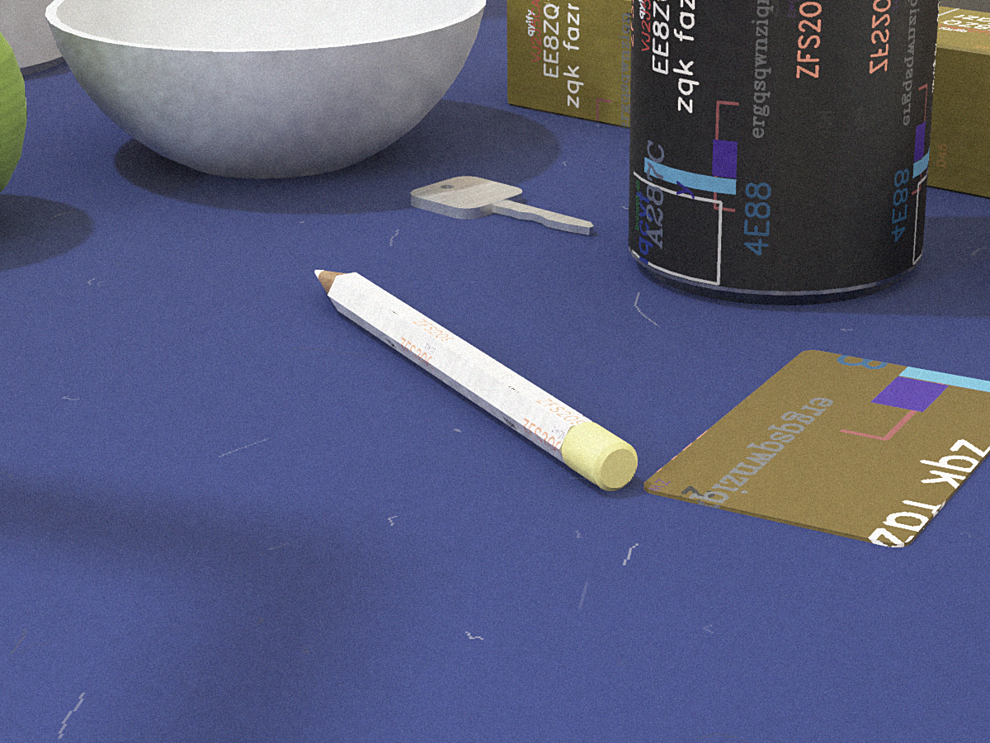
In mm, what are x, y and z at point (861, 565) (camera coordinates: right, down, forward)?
(66, 35, 379)

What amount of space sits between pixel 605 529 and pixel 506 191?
0.211 metres

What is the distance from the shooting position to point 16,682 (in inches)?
13.53

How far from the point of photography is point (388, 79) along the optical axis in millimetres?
584

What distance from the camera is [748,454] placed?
424 mm

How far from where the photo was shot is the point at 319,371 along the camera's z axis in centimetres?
47.1

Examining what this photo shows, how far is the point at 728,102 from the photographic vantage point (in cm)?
49.0

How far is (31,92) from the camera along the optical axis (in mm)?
714

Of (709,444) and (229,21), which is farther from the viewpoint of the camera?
(229,21)

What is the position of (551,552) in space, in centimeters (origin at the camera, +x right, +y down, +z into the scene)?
(1.0, 3.3, 38.6)

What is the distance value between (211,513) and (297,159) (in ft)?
0.706

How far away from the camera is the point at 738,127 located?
491 millimetres

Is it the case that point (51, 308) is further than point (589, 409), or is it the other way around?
point (51, 308)

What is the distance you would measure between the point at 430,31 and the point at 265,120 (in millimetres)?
52

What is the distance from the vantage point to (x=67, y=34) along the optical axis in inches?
23.23

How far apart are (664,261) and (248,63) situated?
131 mm
